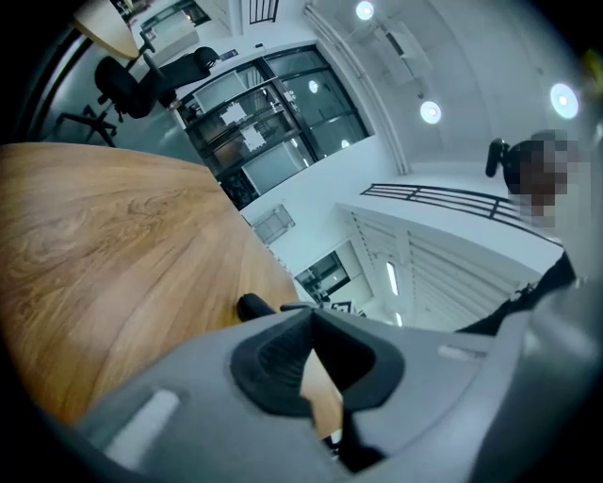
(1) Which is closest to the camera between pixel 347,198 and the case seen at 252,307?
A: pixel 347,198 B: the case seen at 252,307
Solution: B
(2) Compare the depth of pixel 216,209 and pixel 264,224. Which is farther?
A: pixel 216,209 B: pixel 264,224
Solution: B
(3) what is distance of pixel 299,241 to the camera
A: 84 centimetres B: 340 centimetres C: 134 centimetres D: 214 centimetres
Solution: B
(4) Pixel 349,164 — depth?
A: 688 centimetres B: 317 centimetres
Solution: B
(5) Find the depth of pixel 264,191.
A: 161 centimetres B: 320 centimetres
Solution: B
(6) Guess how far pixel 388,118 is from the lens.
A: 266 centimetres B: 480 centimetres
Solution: A
